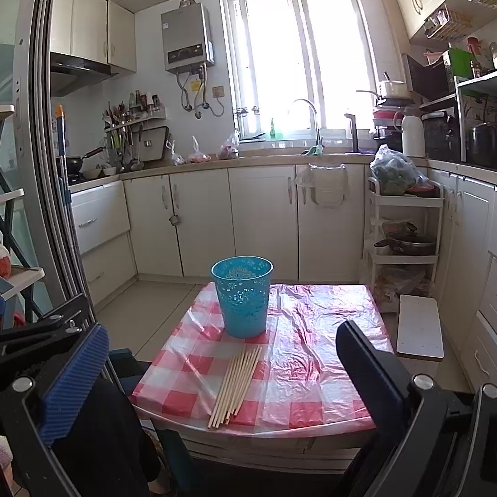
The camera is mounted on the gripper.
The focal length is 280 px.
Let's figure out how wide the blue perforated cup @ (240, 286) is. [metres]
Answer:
0.11m
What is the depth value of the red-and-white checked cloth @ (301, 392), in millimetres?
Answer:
429mm
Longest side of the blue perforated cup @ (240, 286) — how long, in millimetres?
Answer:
190mm
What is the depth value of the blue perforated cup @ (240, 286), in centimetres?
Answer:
56cm
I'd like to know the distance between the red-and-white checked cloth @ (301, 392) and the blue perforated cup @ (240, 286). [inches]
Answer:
9in
